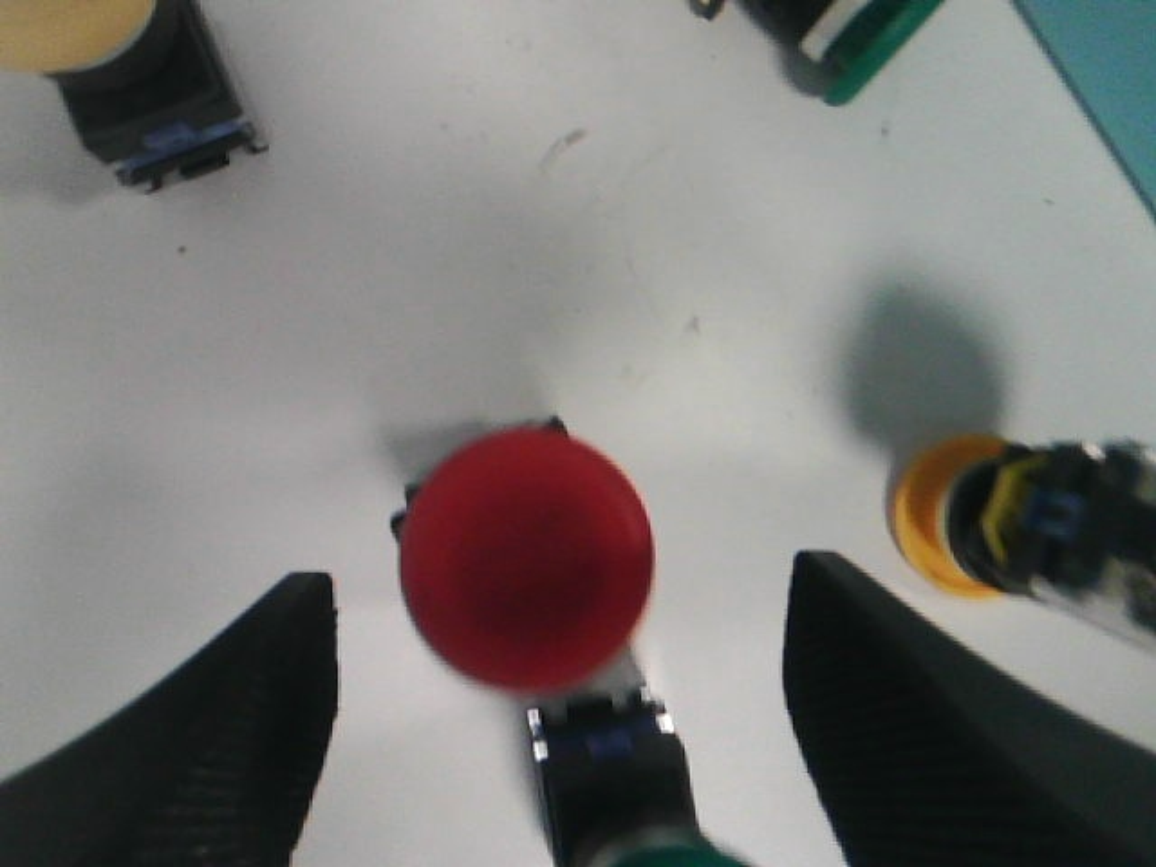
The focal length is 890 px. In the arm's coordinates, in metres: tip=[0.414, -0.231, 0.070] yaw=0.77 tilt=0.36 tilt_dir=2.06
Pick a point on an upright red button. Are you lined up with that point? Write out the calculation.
Upright red button: at (524, 557)
Where the gripper would land: (557, 611)
Error right in the picture ~ -0.005 m
Error up in the picture ~ 0.008 m
Picture right, in the arm's axes = (cos(yaw), sin(yaw)) = (cos(0.77), sin(0.77)) = (0.718, 0.696)
Picture up, in the arm's axes = (-sin(yaw), cos(yaw)) = (-0.696, 0.718)
Move = error right * picture right + error up * picture up = -0.005 * (0.718, 0.696) + 0.008 * (-0.696, 0.718) = (-0.009, 0.002) m
New position = tip + move = (0.414, -0.231) + (-0.009, 0.002) = (0.405, -0.229) m
Length of the move = sqrt((-0.009)**2 + 0.002**2) = 0.009 m
Lined up (within 0.02 m)? 0.009 < 0.02, so yes
